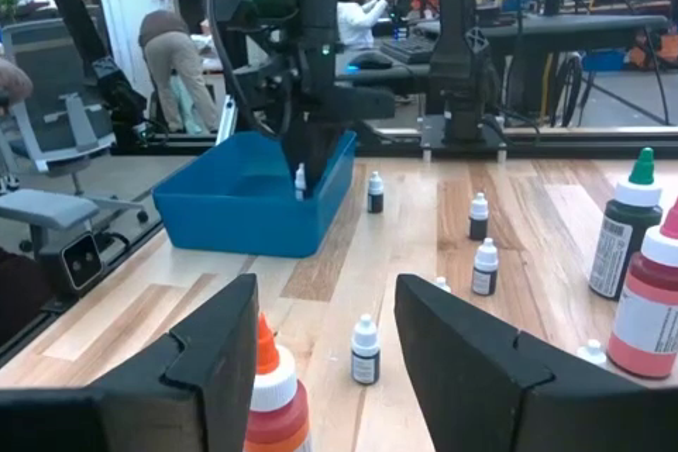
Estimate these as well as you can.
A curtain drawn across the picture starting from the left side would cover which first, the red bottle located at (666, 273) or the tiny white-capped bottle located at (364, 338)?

the tiny white-capped bottle

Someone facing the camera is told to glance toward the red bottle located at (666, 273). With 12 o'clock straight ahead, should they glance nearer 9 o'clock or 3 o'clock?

9 o'clock

